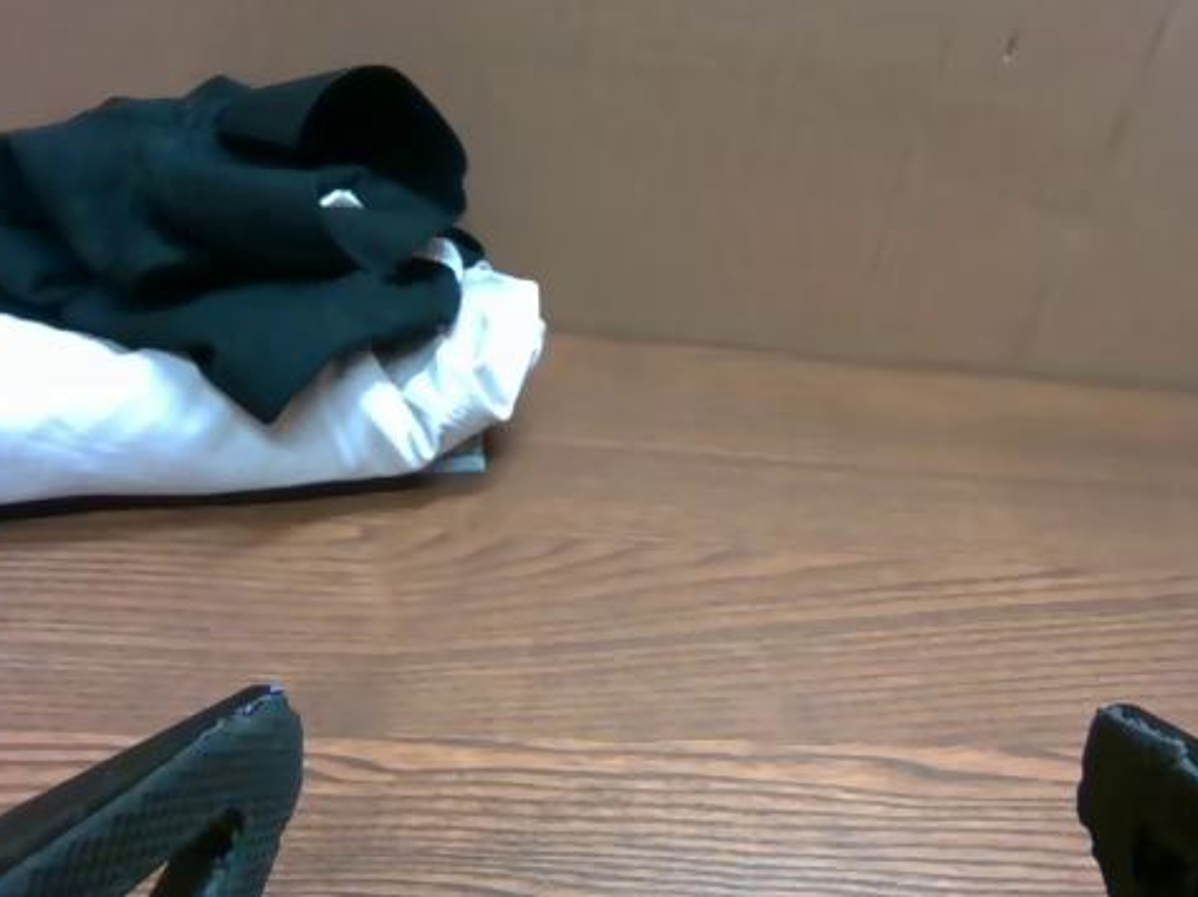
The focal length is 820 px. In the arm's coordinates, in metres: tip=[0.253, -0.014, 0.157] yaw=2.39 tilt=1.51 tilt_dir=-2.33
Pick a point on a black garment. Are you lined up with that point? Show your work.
Black garment: at (142, 231)
Going straight down, the gripper lands: below the picture
Error right in the picture ~ -0.225 m
Error up in the picture ~ 0.269 m
Picture right, in the arm's axes = (cos(yaw), sin(yaw)) = (cos(2.39), sin(2.39)) = (-0.731, 0.683)
Picture up, in the arm's axes = (-sin(yaw), cos(yaw)) = (-0.683, -0.731)
Move = error right * picture right + error up * picture up = -0.225 * (-0.731, 0.683) + 0.269 * (-0.683, -0.731) = (-0.019, -0.350) m
New position = tip + move = (0.253, -0.014) + (-0.019, -0.350) = (0.234, -0.364) m
Distance to move = sqrt((-0.019)**2 + (-0.350)**2) = 0.351 m
Lined up (within 0.02 m)? 0.351 >= 0.02, so no
